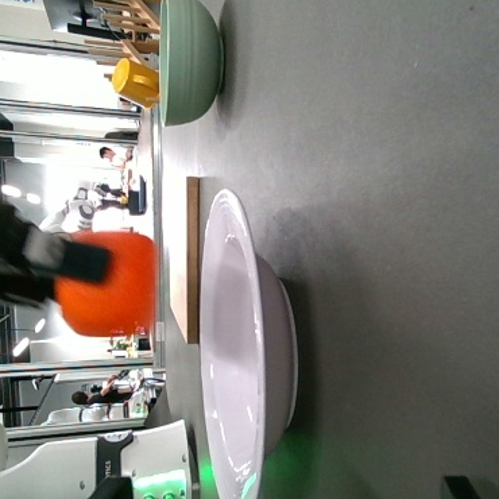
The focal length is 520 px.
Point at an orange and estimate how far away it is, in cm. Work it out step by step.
Location: (113, 282)
Endpoints: (55, 283), (155, 283)
Apparent size = 155 - 55 = 100 px
Physical size: about 6.2 cm
Depth = focal length * physical size / apparent size = 520 * 6.2 / 100 = 32.2 cm
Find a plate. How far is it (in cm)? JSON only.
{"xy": [235, 360], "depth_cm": 41.0}
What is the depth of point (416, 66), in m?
0.183
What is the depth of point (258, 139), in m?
0.395
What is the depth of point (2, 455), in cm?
81.6
